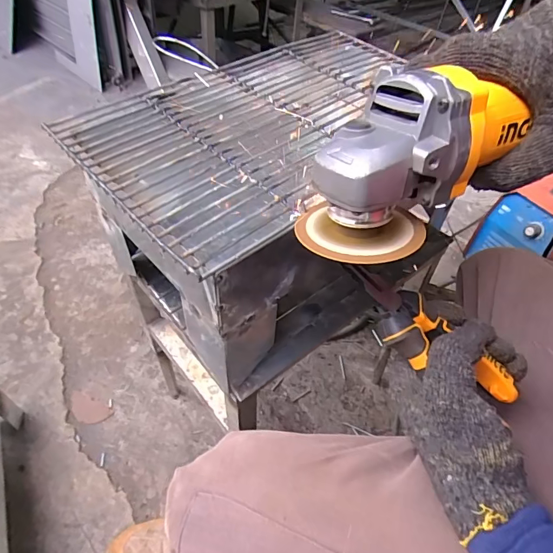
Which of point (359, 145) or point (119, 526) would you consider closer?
point (359, 145)

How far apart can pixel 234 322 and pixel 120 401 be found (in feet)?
1.93

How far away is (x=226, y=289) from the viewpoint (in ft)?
0.89

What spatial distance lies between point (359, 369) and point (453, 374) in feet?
1.99

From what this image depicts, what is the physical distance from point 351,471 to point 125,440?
1.990ft

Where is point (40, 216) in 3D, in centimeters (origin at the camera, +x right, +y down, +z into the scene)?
(-64.5, -16.5, 111.9)

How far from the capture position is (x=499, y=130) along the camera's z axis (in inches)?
9.70

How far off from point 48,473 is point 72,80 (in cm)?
153.6

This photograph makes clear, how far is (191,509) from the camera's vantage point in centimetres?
23.6

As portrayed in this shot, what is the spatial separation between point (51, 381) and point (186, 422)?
28.5 centimetres

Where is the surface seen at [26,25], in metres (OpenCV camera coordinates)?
(-1.120, -1.123, 1.832)

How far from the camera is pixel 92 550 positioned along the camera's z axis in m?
0.62

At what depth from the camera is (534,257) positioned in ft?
1.75

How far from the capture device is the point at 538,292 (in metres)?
0.48

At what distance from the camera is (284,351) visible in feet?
1.39

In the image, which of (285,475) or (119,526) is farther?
(119,526)

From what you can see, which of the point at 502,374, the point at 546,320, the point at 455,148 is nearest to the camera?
the point at 455,148

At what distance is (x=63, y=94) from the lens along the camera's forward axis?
5.215 ft

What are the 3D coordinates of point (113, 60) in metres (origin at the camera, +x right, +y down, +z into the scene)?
(-0.604, -0.800, 1.519)

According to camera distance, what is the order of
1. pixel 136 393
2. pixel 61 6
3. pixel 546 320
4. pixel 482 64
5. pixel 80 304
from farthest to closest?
pixel 61 6, pixel 80 304, pixel 136 393, pixel 546 320, pixel 482 64

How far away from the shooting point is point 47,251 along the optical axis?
104.7cm

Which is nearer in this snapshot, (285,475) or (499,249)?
(285,475)

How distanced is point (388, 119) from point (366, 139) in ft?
0.07
